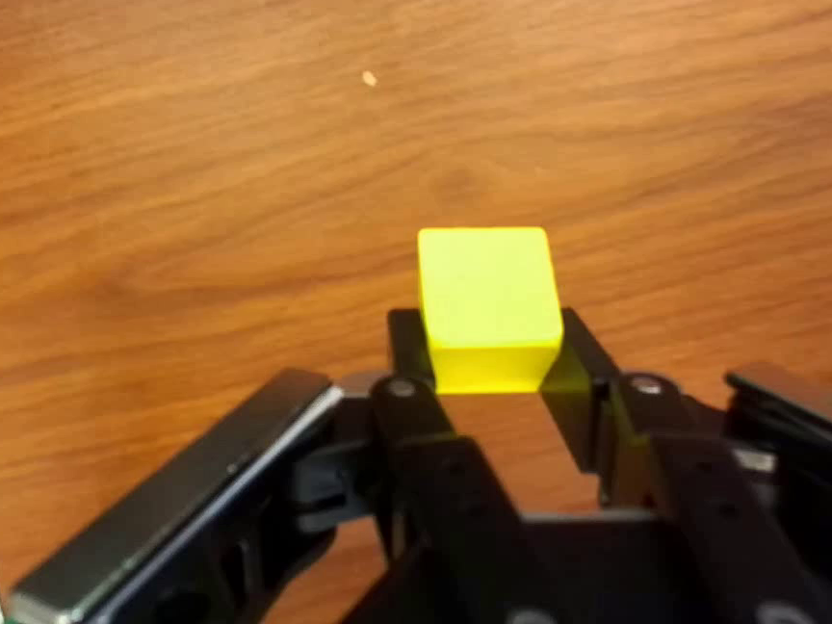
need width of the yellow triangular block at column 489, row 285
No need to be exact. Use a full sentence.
For the yellow triangular block at column 489, row 285, the width is 3 cm.
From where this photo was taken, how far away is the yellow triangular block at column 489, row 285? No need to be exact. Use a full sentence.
The yellow triangular block at column 489, row 285 has a depth from the camera of 16 cm.
